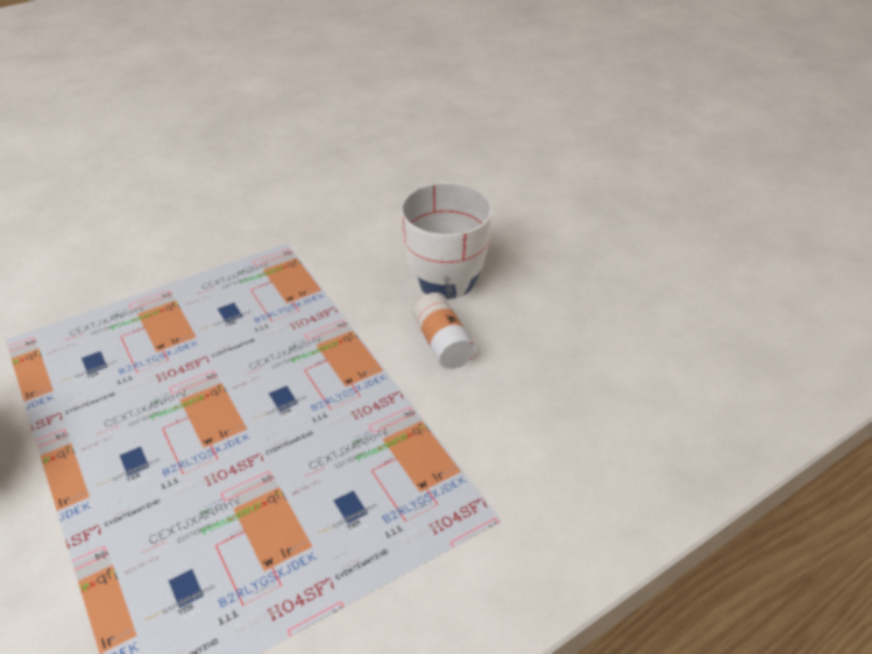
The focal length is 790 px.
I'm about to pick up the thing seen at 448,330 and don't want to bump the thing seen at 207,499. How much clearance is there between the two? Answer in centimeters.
3.0 centimetres
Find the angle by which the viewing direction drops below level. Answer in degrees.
43°
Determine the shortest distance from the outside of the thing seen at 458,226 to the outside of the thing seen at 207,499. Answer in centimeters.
5.8 centimetres
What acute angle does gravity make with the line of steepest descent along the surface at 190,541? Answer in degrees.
90°
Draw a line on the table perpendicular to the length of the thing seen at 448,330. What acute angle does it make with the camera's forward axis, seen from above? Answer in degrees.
68°
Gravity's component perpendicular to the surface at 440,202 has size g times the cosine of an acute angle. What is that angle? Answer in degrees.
87°
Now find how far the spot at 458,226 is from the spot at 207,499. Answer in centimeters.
26.6 centimetres
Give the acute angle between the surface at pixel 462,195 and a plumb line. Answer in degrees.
1°
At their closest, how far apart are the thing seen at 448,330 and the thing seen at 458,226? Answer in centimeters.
1.3 centimetres
